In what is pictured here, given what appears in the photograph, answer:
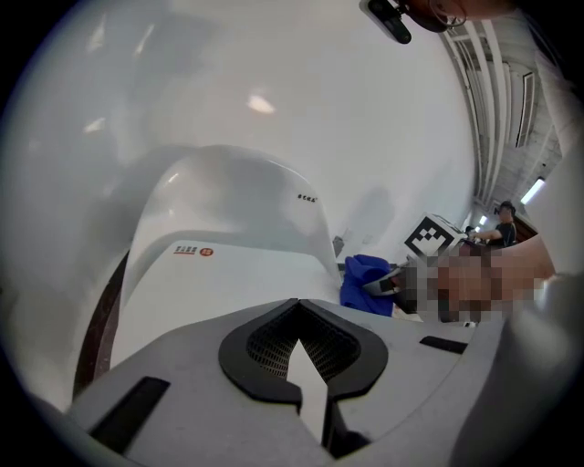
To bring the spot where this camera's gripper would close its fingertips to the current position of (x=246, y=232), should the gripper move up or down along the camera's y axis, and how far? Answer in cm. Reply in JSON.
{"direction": "up", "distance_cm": 5.5}

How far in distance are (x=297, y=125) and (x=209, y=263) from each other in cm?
58.6

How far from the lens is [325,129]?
1.710ft

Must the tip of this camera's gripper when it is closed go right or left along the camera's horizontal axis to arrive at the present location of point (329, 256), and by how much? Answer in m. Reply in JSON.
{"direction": "right", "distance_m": 0.079}

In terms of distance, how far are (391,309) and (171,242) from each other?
0.417 m

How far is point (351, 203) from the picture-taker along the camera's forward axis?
31.84 inches

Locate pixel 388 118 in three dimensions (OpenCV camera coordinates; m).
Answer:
(0.522, -0.648, 0.552)

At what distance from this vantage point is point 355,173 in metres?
0.699

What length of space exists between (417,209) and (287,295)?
1597mm

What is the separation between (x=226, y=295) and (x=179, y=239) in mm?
140

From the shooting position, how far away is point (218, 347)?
48 mm

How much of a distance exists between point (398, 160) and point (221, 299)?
1.131 metres

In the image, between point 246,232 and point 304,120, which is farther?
point 304,120

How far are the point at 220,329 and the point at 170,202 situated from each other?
23.7cm

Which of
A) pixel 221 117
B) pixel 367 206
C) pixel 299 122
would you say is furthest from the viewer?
pixel 367 206

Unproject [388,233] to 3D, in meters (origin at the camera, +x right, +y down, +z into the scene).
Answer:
(0.861, 0.003, 1.142)

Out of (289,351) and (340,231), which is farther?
(340,231)

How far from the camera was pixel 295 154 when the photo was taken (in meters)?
0.551

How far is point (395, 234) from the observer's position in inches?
47.77

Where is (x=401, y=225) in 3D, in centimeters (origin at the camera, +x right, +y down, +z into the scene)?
(103.7, -6.9, 116.3)

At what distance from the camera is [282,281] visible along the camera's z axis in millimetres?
237

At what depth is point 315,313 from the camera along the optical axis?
8.3 centimetres

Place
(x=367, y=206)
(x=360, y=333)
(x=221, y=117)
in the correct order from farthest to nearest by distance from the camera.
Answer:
(x=367, y=206) → (x=221, y=117) → (x=360, y=333)

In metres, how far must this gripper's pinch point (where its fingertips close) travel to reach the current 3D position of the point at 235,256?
0.166

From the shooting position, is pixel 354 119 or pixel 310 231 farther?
pixel 354 119

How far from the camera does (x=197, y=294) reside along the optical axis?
0.502 ft

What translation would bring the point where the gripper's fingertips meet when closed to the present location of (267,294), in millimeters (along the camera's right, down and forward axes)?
(-52, 44, 95)
